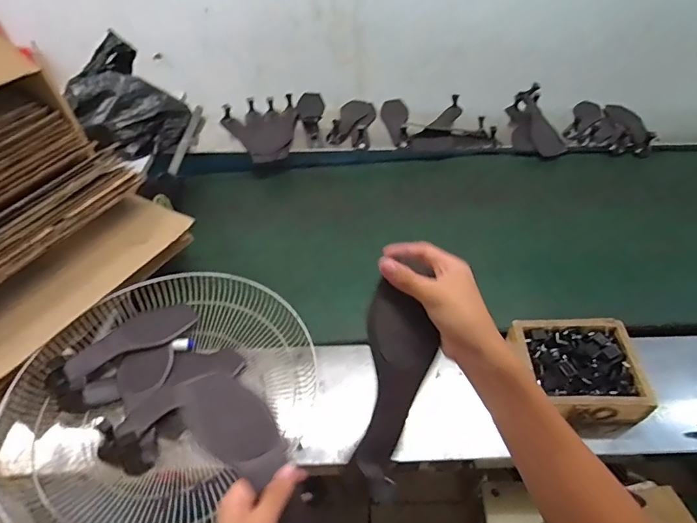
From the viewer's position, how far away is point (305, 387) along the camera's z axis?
728mm

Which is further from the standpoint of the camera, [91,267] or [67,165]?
[67,165]

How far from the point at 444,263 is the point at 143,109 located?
3.166ft

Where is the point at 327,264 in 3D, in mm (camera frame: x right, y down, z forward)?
(-42, 6, 937)

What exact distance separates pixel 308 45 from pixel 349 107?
2.421ft

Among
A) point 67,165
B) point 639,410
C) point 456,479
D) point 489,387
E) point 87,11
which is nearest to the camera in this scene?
point 489,387

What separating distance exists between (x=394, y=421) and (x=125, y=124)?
1.006 m

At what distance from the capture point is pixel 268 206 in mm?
1090

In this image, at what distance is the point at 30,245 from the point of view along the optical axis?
0.747m

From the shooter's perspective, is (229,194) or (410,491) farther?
(410,491)

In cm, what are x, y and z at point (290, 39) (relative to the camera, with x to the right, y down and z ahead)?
(-23.4, -90.6, 183.7)

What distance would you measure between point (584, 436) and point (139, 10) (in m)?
2.058

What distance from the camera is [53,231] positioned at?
2.523 feet

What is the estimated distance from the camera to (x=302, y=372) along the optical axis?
2.424ft

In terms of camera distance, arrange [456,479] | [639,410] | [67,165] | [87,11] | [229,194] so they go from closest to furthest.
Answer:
[639,410]
[67,165]
[229,194]
[456,479]
[87,11]

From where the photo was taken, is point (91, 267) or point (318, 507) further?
point (318, 507)

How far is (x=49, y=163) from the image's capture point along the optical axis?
87.7 cm

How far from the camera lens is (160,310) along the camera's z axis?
2.644ft

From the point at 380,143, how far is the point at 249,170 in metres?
0.348

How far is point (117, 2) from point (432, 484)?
81.15 inches

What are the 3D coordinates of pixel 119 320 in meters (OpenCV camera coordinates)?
(-0.393, 0.102, 0.789)

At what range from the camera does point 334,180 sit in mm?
1112

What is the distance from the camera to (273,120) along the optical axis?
4.064ft
